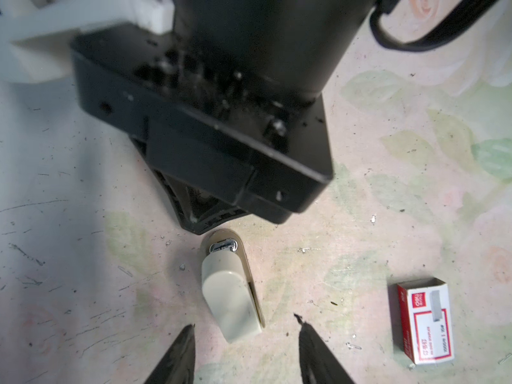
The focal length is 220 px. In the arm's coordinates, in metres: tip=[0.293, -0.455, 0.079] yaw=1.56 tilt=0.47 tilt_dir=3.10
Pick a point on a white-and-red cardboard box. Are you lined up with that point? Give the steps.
White-and-red cardboard box: pixel (425, 321)
Going straight down, the gripper lands at: (243, 308)
Error right in the image ≈ 0.130 m
Error up in the image ≈ -0.024 m
Image right, in the arm's axes = (cos(yaw), sin(yaw)) = (cos(1.56), sin(1.56)) = (0.011, 1.000)
Image up, in the arm's axes = (-sin(yaw), cos(yaw)) = (-1.000, 0.011)
Move = error right * image right + error up * image up = 0.130 * (0.011, 1.000) + (-0.024) * (-1.000, 0.011) = (0.025, 0.130) m
Target = tip + move = (0.293, -0.455) + (0.025, 0.130) = (0.318, -0.325) m
Distance to move = sqrt(0.025^2 + 0.130^2) = 0.132 m
Lined up (within 0.02 m)? 0.132 >= 0.02, so no
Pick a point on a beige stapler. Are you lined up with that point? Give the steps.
Beige stapler: pixel (229, 296)
Going straight down, the gripper lands at: (243, 308)
Error right in the image ≈ -0.008 m
Error up in the image ≈ 0.007 m
Image right, in the arm's axes = (cos(yaw), sin(yaw)) = (cos(1.56), sin(1.56)) = (0.011, 1.000)
Image up, in the arm's axes = (-sin(yaw), cos(yaw)) = (-1.000, 0.011)
Move = error right * image right + error up * image up = -0.008 * (0.011, 1.000) + 0.007 * (-1.000, 0.011) = (-0.007, -0.008) m
Target = tip + move = (0.293, -0.455) + (-0.007, -0.008) = (0.286, -0.463) m
Distance to move = sqrt((-0.007)^2 + (-0.008)^2) = 0.011 m
Lined up (within 0.02 m)? 0.011 < 0.02, so yes
